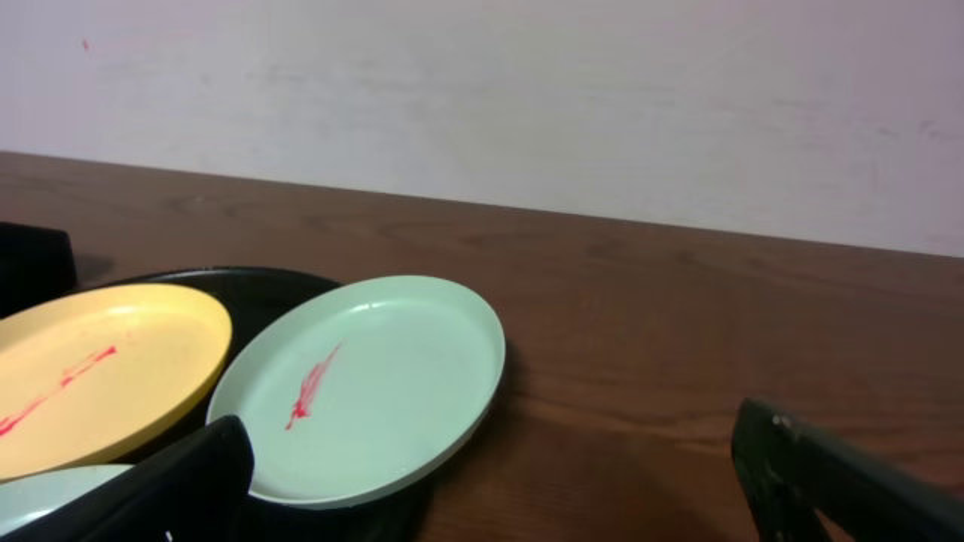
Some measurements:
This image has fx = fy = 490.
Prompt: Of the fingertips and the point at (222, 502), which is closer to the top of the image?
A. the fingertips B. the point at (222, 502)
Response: A

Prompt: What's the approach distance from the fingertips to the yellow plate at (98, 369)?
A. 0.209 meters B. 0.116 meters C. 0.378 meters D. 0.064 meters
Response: A

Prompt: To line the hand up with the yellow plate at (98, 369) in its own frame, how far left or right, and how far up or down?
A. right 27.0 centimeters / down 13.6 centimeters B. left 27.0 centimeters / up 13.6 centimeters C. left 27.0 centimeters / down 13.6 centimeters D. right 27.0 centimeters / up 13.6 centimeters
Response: C

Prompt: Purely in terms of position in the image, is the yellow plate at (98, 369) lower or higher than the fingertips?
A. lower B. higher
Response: B

